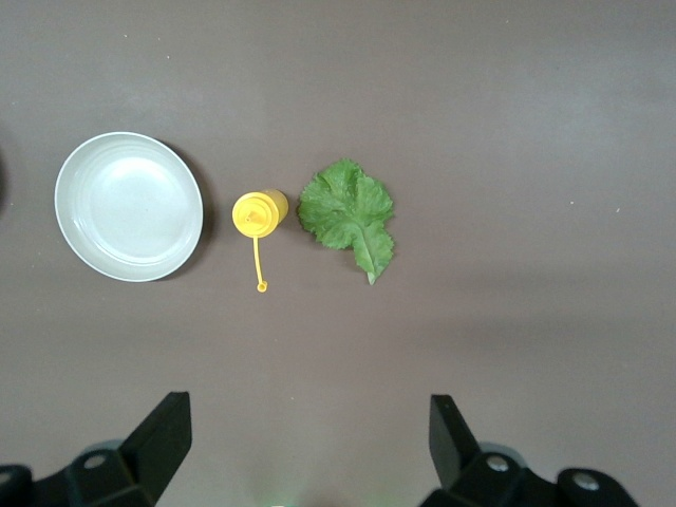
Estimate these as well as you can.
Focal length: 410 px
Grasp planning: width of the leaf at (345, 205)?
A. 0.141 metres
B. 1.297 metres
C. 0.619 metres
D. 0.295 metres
A. 0.141 metres
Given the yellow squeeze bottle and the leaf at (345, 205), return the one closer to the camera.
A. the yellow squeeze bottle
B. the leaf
A. the yellow squeeze bottle
